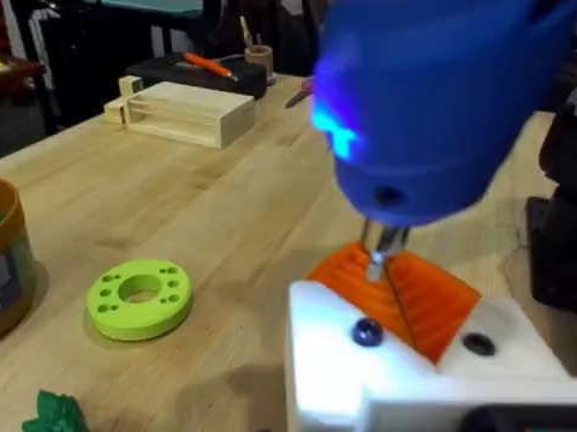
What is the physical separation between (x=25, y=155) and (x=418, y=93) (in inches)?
27.52

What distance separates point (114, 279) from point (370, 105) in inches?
14.17

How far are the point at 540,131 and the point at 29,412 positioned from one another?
841mm

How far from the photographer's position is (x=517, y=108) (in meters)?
0.076

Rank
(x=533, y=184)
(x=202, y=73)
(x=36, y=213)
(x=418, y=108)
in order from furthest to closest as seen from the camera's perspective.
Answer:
(x=202, y=73) > (x=533, y=184) > (x=36, y=213) > (x=418, y=108)

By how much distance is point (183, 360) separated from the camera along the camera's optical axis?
34.1 cm

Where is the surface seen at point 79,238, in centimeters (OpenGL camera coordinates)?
(-22.8, -2.4, -46.9)

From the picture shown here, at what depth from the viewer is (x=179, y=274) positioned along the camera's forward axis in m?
0.396

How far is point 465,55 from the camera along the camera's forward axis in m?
0.069

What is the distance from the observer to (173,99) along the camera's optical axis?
2.310 feet

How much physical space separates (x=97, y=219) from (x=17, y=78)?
1160 mm

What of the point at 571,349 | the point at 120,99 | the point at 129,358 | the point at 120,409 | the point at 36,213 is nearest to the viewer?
the point at 120,409

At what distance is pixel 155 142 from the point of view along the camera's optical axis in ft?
2.254

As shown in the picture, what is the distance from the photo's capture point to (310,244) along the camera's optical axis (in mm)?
477

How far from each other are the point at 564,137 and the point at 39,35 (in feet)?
8.942

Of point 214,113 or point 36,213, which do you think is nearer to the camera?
point 36,213

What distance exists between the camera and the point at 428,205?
90 mm

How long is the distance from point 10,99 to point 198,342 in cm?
382.6

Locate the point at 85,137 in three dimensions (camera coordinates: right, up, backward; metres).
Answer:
(-0.327, 0.127, -0.695)

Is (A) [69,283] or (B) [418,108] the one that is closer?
(B) [418,108]

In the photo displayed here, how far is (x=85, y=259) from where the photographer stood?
0.438m

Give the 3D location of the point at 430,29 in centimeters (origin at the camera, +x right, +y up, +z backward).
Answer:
(2.2, 2.9, -6.9)

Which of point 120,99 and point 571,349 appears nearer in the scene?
point 571,349
